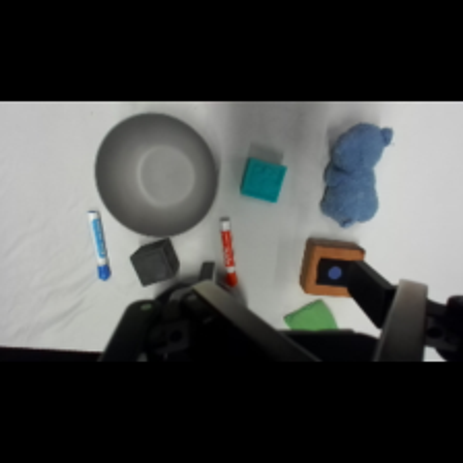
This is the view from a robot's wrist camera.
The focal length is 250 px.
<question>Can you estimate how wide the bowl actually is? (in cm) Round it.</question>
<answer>17</answer>
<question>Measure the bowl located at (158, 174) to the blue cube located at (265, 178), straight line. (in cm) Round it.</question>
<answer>18</answer>
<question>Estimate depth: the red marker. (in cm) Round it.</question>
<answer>43</answer>
